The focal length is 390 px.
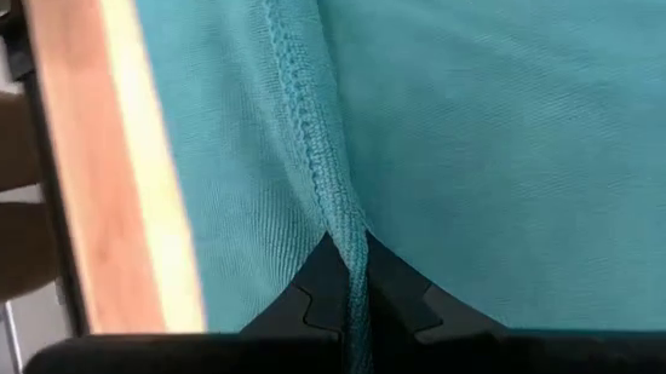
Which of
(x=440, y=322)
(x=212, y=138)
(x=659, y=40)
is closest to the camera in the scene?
(x=440, y=322)

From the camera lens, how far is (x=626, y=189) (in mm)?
99

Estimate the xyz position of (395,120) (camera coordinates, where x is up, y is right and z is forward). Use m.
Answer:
(0.020, 0.019, 0.118)

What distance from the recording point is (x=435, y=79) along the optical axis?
0.113m

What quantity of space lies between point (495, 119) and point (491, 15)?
0.028m

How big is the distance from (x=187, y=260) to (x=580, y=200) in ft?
0.448

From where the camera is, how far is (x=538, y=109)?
0.342ft

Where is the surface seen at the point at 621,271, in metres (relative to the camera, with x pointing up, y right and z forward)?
(-0.021, 0.073, 0.102)

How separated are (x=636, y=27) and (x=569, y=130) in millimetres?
26

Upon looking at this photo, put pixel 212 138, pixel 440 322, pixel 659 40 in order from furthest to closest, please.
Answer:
pixel 212 138, pixel 659 40, pixel 440 322

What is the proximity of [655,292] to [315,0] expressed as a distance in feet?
0.398

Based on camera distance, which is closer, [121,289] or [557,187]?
[557,187]

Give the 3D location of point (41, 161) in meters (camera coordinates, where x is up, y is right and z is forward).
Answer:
(0.013, -0.146, 0.188)

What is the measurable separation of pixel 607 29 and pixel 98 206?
195 mm

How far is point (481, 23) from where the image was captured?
0.107 metres

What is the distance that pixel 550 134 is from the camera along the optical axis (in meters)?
0.104

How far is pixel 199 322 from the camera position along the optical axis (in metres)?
0.156

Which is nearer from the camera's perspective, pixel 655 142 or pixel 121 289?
pixel 655 142

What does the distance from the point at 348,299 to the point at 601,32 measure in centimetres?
8.9

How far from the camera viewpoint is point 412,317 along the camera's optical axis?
0.203ft

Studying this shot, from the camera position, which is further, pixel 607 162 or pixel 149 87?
pixel 149 87

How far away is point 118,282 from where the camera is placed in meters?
0.173

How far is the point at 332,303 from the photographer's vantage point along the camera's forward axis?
0.215ft
